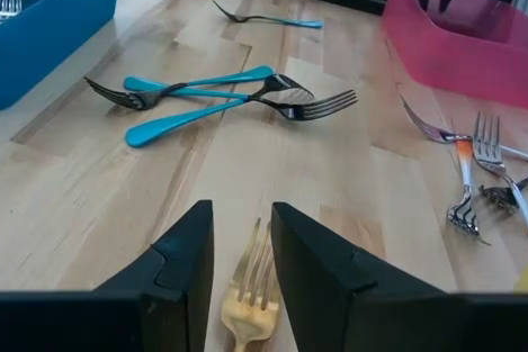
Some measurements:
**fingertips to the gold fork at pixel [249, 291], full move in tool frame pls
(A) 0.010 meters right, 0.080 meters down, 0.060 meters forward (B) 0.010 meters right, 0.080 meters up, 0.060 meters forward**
(A) 0.010 meters right, 0.080 meters down, 0.060 meters forward

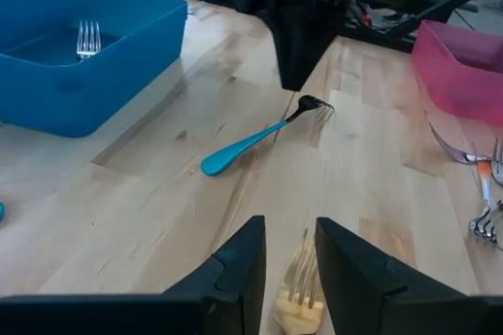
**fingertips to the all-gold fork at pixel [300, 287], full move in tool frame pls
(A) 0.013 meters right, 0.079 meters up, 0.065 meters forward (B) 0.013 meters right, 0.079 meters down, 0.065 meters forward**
(B) 0.013 meters right, 0.079 meters down, 0.065 meters forward

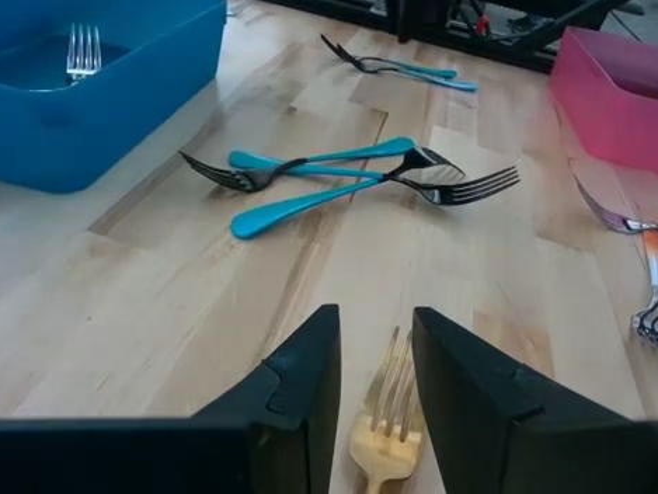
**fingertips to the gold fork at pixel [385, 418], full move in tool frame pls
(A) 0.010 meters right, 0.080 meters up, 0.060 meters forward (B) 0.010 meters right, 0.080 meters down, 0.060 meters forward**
(B) 0.010 meters right, 0.080 meters down, 0.060 meters forward

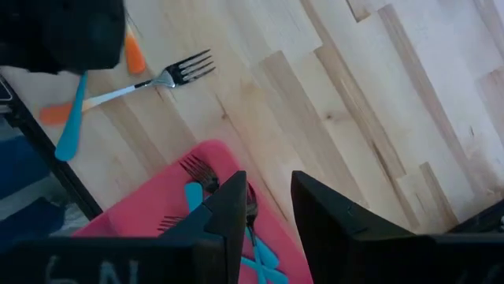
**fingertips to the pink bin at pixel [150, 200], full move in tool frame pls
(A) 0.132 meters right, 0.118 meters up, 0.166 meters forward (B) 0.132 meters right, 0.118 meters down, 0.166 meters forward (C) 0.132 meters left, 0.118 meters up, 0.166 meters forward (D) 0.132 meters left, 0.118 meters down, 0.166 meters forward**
(D) 0.132 meters left, 0.118 meters down, 0.166 meters forward

